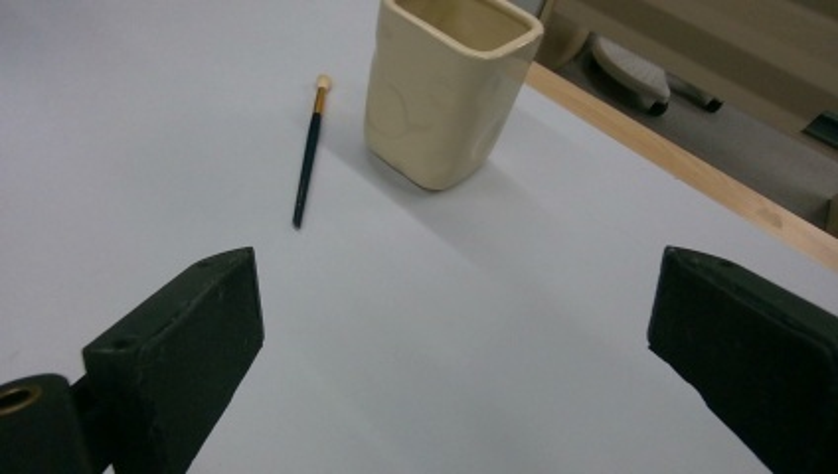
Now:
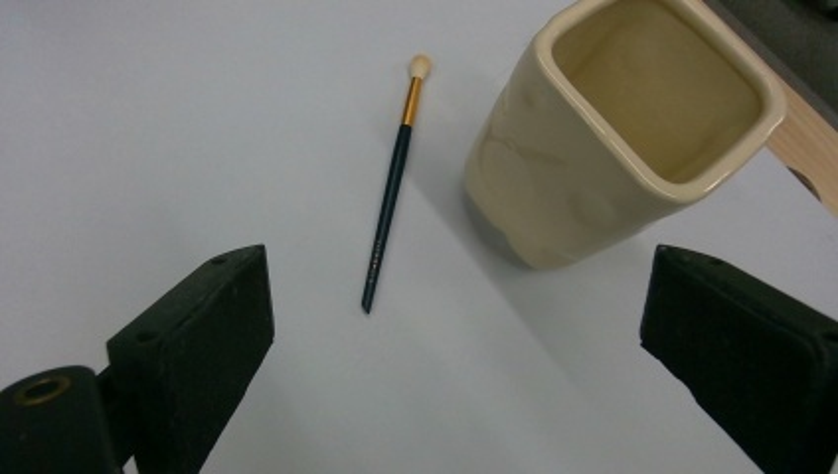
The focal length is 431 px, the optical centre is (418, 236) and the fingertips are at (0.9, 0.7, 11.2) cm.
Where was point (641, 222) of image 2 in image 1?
[479, 91]
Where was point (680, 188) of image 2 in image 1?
[491, 52]
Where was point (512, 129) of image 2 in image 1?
[382, 68]
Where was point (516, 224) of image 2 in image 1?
[407, 150]
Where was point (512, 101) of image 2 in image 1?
[379, 46]
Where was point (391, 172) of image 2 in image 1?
[308, 142]
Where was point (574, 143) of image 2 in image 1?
[419, 48]
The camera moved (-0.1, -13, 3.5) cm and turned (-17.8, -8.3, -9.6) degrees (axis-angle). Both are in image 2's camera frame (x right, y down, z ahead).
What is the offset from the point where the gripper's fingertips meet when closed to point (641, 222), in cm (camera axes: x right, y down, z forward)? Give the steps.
In image 1: (479, 91)
Lens distortion: small
With the camera's turn undone = (479, 91) rotated by (17.8, 8.3, 9.6) degrees = (603, -69)
Shift in y = -69 - 222 = -291 px
Pixels from centre = -69 - 236 = -305 px
Depth = (focal length × move down - pixels from centre × move ahead) / shift = (431 × (-13) - (-305) × 3.5) / (-291) = (-5603 - (-1067.5)) / (-291) = -4535.5 / (-291) = 15.6 cm
Right of the camera = (x - centre x) × depth / focal length = (641 - 418) × 15.6 / 431 = 8.1 cm
Down from the camera = (y - centre y) × depth / focal length = (222 - 236) × 15.6 / 431 = -0.5 cm
From the fingertips = (right, down, depth) - fingertips = (8.1, -0.5, 15.6) - (0.9, 0.7, 11.2) = (7.2, -1.2, 4.4) cm
Would closing now pinch that exact spot? no
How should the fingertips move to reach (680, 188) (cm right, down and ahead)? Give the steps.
In image 1: (491, 52)
Lens distortion: small
With the camera's turn undone = (491, 52) rotated by (17.8, 8.3, 9.6) degrees = (633, -125)
Shift in y = -125 - 188 = -313 px
Pixels from centre = -125 - 236 = -361 px
Depth = (focal length × move down - pixels from centre × move ahead) / shift = (431 × (-13) - (-361) × 3.5) / (-313) = (-5603 - (-1263.5)) / (-313) = -4339.5 / (-313) = 13.9 cm
Right of the camera = (x - centre x) × depth / focal length = (680 - 418) × 13.9 / 431 = 8.4 cm
Down from the camera = (y - centre y) × depth / focal length = (188 - 236) × 13.9 / 431 = -1.5 cm
From the fingertips = (right, down, depth) - fingertips = (8.4, -1.5, 13.9) - (0.9, 0.7, 11.2) = (7.5, -2.2, 2.7) cm
Would closing now pinch that exact spot? no
